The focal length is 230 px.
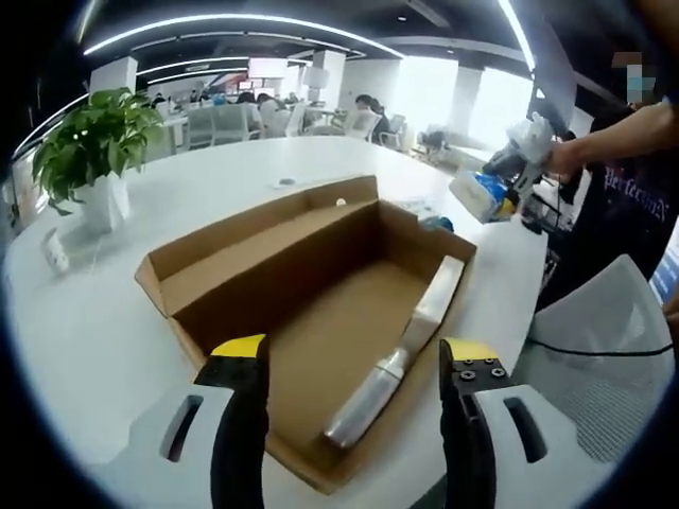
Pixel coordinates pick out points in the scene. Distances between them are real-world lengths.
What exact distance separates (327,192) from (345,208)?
83 mm

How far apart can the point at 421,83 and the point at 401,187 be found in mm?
5142

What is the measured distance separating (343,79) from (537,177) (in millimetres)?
6739

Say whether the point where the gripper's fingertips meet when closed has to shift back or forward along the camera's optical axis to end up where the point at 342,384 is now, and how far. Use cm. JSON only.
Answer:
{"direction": "forward", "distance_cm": 5.8}

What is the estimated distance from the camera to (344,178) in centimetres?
61.3

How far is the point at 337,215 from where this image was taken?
27.5 cm

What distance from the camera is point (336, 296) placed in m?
0.271

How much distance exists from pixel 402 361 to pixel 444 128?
16.887 feet

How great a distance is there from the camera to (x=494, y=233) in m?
0.490

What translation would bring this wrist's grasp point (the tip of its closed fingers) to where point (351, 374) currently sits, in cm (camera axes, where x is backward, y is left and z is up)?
(-6.7, -0.5, -7.2)

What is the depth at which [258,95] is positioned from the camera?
216.8 centimetres

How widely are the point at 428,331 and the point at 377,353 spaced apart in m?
0.060

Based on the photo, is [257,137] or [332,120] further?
[332,120]

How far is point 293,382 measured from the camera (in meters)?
0.176

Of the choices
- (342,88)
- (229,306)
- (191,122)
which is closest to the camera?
(229,306)

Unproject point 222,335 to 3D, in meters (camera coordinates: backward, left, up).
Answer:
(-0.164, 0.112, -0.078)

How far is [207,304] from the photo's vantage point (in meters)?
0.143

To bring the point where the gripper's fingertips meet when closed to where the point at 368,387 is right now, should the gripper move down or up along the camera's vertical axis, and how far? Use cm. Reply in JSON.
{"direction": "down", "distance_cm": 6.7}

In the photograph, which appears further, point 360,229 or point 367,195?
point 367,195

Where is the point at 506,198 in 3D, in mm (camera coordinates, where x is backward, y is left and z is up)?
(-303, -263, 80)

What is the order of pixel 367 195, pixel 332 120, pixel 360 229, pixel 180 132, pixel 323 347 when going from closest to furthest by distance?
pixel 323 347
pixel 360 229
pixel 367 195
pixel 180 132
pixel 332 120

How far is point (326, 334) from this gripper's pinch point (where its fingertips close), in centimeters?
11.1

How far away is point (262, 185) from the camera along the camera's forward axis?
506 mm

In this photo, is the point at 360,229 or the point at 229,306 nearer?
the point at 229,306

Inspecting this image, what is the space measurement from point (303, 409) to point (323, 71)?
14.504 ft

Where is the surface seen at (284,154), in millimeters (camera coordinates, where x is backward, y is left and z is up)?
(-746, 234, 336)

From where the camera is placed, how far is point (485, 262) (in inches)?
15.04
